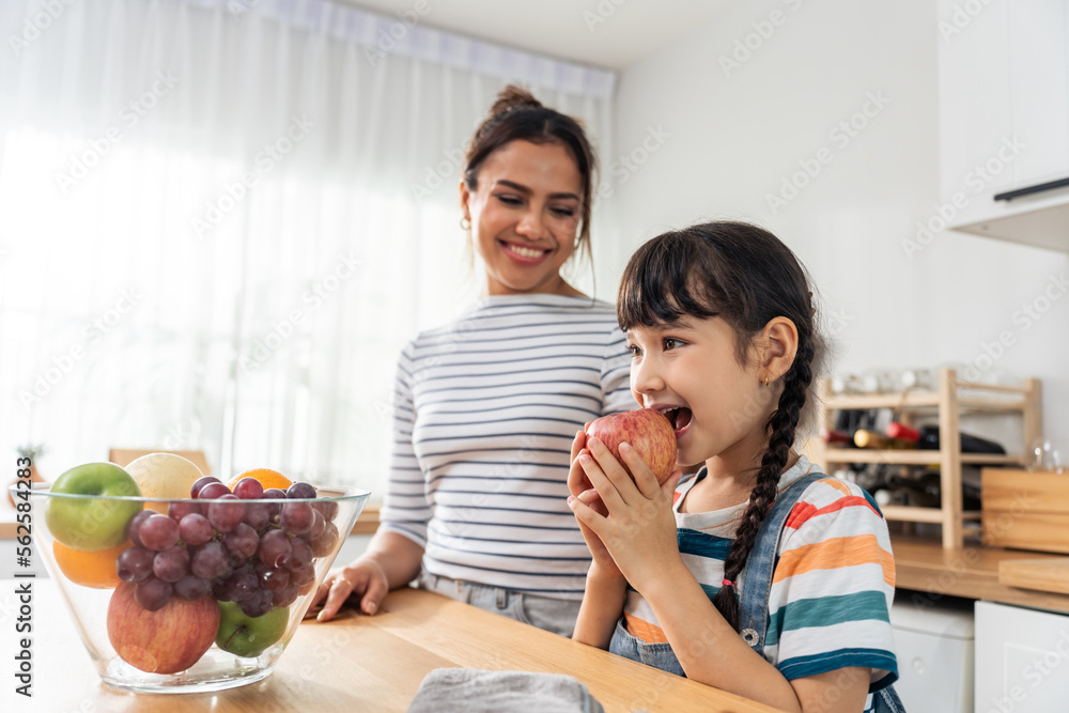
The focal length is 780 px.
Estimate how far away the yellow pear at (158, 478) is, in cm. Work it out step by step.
Edges: (125, 469), (202, 471)
Actual span ≈ 6.3 cm
Apparent span = sqrt((202 - 125)^2 + (471 - 469)^2) = 77 px
Distance = focal length * actual span / apparent span = 780 * 6.3 / 77 = 63.8 cm
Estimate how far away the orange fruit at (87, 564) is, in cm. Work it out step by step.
Edges: (52, 545), (130, 544)
Actual span ≈ 5.7 cm
Apparent span = sqrt((130 - 52)^2 + (545 - 544)^2) = 78 px
Distance = focal length * actual span / apparent span = 780 * 5.7 / 78 = 57.0 cm
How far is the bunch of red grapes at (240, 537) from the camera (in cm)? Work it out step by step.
Edges: (126, 527), (338, 538)
Actual span ≈ 15.8 cm
Apparent span = sqrt((338 - 126)^2 + (538 - 527)^2) = 212 px
Distance = focal length * actual span / apparent span = 780 * 15.8 / 212 = 58.1 cm
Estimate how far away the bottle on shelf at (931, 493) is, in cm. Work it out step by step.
Edges: (886, 488), (980, 488)
Actual span ≈ 24.0 cm
Apparent span = 980 - 886 = 94 px
Distance = focal length * actual span / apparent span = 780 * 24.0 / 94 = 199.1 cm
